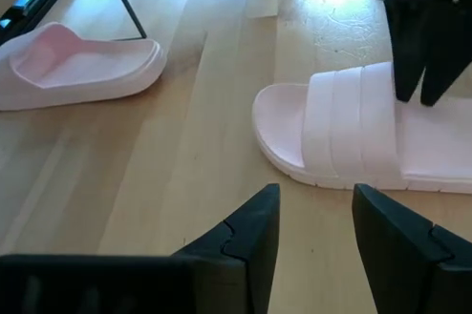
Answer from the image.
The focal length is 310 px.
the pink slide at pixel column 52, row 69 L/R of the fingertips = left
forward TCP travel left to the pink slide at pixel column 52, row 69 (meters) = 0.298
